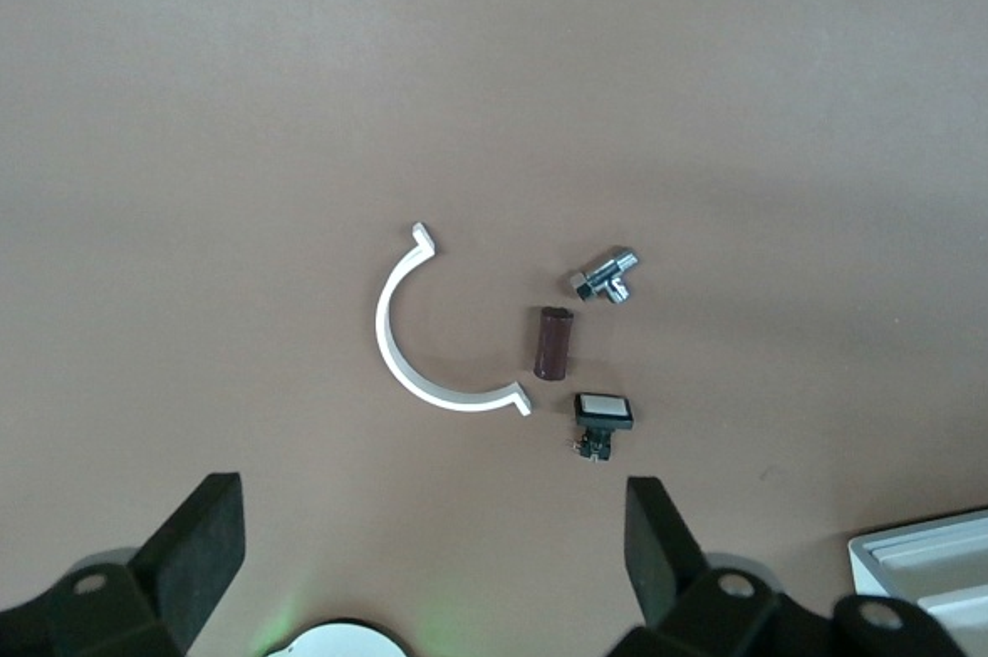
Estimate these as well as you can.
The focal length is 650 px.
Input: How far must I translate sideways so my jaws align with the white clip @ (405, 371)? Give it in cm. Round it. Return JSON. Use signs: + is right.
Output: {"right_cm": -5}
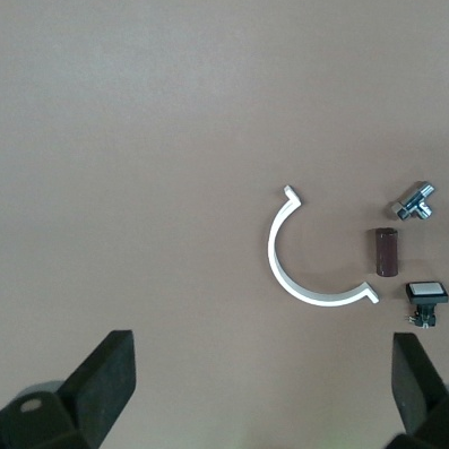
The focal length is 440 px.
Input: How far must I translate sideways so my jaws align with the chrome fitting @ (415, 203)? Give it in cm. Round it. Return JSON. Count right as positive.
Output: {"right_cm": 17}
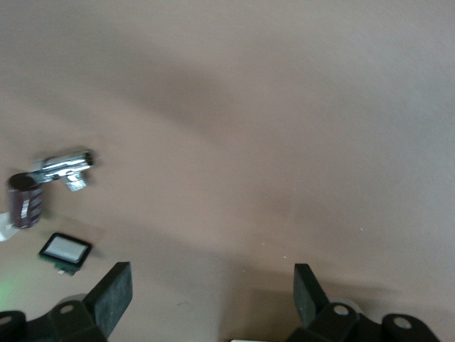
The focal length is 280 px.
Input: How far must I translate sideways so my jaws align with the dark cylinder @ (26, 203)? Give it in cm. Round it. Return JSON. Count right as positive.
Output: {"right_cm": -21}
